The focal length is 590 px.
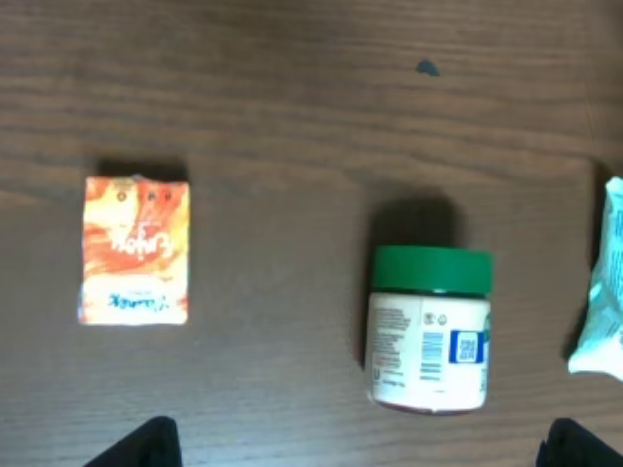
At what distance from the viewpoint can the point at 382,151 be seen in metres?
0.362

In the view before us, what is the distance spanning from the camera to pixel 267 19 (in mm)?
355

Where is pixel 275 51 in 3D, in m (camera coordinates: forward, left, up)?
(0.355, 0.021, 0.108)

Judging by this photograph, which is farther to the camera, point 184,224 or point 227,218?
point 227,218

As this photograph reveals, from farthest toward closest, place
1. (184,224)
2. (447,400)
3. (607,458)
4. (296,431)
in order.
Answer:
(296,431) → (184,224) → (447,400) → (607,458)

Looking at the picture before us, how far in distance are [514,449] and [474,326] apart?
123 mm

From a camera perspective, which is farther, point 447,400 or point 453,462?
point 453,462

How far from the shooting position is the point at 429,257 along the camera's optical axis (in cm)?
29.8

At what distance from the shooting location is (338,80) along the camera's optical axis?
360 millimetres

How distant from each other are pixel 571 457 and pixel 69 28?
1.110 ft

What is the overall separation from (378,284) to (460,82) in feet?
0.492

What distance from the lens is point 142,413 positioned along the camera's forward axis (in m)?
0.328

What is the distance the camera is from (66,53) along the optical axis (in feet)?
1.095

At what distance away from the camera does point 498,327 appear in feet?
1.209

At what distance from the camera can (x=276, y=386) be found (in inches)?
13.46

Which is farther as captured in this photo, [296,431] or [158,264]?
[296,431]

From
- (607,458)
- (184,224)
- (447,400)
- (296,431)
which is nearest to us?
(607,458)

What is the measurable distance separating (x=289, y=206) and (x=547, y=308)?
7.13 inches

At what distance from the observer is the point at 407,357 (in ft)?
0.966

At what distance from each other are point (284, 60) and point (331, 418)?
0.214 metres

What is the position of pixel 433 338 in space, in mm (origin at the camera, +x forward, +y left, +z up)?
(291, -61, -53)

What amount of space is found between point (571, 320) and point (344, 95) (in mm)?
208

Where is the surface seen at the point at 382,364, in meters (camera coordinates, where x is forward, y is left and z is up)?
(0.303, -0.037, -0.068)
